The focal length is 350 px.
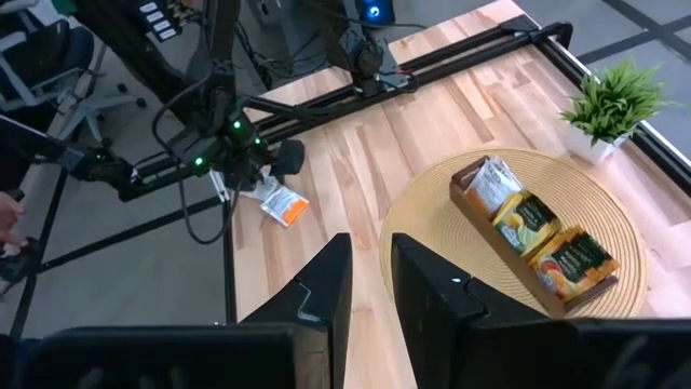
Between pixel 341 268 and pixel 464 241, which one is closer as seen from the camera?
pixel 341 268

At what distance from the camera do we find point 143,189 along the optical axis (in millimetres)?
832

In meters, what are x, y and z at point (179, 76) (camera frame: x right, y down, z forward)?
(-0.299, -0.209, 0.635)

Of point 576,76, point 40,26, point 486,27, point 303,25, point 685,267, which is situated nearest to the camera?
point 685,267

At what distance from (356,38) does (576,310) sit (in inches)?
22.22

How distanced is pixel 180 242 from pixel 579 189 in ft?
5.904

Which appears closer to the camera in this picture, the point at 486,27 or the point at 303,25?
the point at 486,27

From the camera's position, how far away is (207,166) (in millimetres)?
565

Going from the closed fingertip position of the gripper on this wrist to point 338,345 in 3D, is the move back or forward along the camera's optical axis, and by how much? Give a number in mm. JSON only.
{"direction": "back", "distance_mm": 41}

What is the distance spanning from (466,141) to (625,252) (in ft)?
0.990

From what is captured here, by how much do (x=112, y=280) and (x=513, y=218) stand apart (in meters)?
2.022

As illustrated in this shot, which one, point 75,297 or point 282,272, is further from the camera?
point 75,297

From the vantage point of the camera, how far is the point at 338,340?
6.8cm

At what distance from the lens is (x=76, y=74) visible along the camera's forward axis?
2.246 m

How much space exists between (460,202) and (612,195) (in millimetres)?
227

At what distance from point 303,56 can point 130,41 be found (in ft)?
5.165

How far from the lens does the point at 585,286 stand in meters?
0.418

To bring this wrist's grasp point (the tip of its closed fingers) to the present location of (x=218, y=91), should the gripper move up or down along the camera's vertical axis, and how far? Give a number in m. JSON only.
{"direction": "up", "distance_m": 0.164}

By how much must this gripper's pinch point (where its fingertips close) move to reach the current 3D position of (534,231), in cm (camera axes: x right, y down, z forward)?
(24.2, 3.5, 35.3)

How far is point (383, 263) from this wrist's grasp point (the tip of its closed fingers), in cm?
48.6

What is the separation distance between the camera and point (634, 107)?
1.545 ft

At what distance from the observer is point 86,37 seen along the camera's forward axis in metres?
2.328

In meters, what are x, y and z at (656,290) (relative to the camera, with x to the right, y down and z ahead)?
(0.411, 0.130, 0.456)

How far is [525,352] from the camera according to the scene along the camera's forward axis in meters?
0.045

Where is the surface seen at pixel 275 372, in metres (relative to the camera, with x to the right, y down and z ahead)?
(-0.007, 0.019, 0.036)

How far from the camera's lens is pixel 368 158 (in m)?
0.710

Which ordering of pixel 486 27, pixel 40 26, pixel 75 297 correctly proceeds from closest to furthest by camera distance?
pixel 486 27
pixel 75 297
pixel 40 26
